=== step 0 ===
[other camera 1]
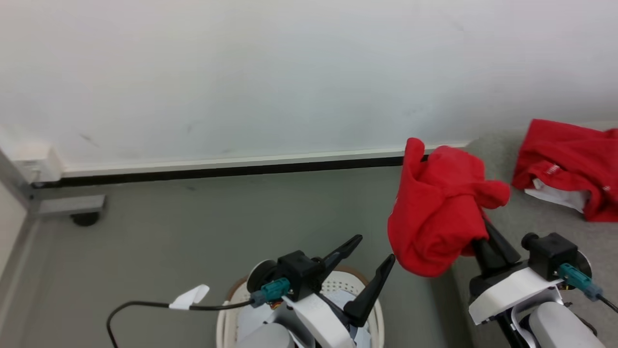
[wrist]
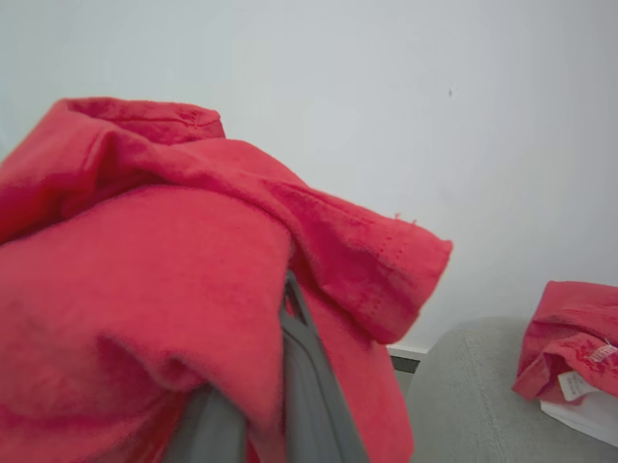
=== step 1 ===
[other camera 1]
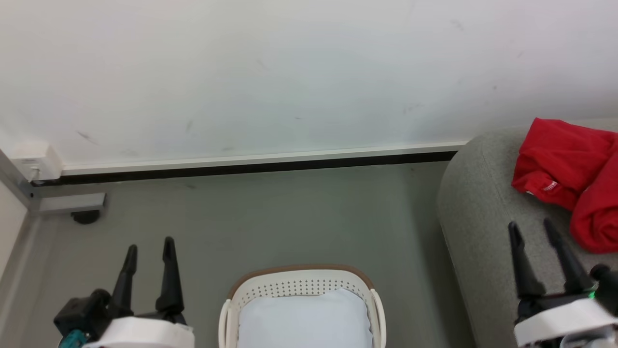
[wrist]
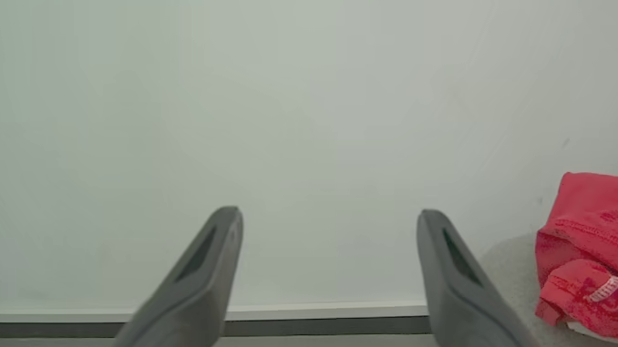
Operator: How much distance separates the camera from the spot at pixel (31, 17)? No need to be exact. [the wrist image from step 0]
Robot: ~60 cm
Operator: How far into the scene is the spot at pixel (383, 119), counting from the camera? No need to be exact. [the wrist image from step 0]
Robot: ~57 cm
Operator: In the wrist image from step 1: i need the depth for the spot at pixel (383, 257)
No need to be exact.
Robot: ~74 cm
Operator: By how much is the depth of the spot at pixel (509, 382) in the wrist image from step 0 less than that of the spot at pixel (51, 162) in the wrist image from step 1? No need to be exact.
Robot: 45 cm
